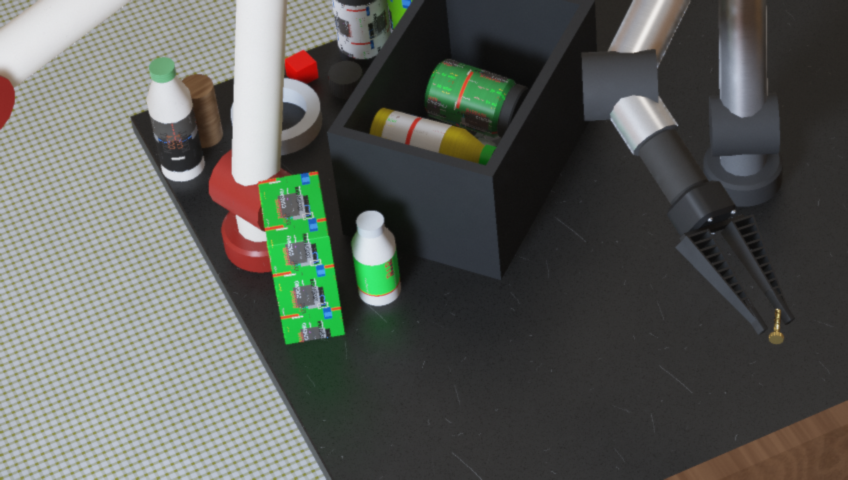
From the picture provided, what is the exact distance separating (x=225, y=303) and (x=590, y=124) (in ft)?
3.04

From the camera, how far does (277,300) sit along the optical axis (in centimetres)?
285.3

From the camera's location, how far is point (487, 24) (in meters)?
2.98

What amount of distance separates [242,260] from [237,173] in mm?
117

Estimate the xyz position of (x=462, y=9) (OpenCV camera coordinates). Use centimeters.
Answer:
(4.6, -27.4, 298.5)

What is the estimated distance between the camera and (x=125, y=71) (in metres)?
4.10

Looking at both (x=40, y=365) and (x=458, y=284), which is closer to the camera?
(x=458, y=284)

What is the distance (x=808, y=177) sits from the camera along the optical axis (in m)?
2.92

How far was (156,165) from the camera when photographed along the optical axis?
302.0 centimetres

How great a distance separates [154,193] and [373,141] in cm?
119.8

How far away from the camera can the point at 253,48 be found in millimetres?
2694

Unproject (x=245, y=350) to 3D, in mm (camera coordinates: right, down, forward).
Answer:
(-262, 162, 3683)

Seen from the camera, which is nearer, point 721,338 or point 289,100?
point 721,338

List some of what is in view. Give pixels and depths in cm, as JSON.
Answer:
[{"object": "cylinder", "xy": [205, 109], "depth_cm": 298.2}, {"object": "bottle", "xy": [375, 260], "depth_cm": 277.9}]

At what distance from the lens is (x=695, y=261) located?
247.2cm

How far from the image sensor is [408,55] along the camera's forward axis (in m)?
2.92

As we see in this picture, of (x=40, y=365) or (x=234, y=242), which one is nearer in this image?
(x=234, y=242)

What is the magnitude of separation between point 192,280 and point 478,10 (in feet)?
3.18
